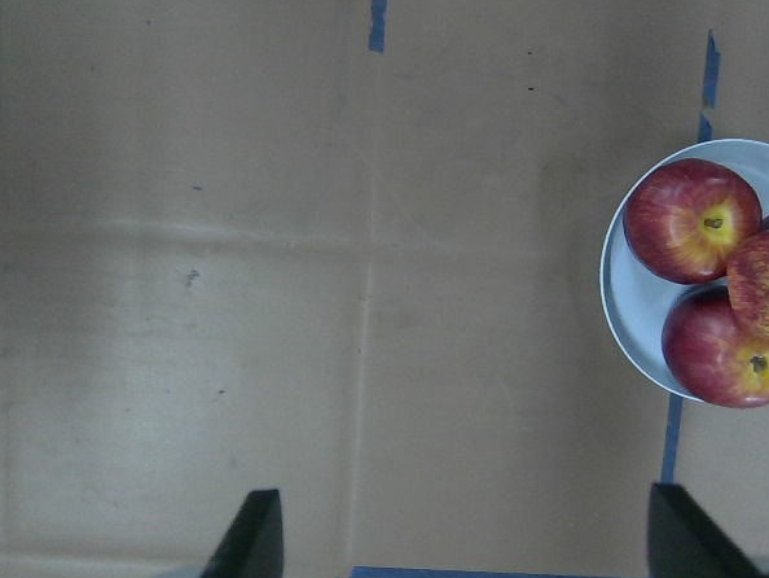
1. Which way is the apple at (694,209) from the hand, and how far along each of the hand's axes (cm)? Answer in a sentence.
The end effector reaches the apple at (694,209) with its fingertips after moving 15.1 centimetres right, 8.2 centimetres up and 20.7 centimetres forward.
2. how should u move the fingers to reach the plate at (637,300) (side, height, depth)
(in cm) Answer in a sentence.
My fingers reach the plate once I move 14.1 centimetres right, 2.0 centimetres up and 26.9 centimetres forward.
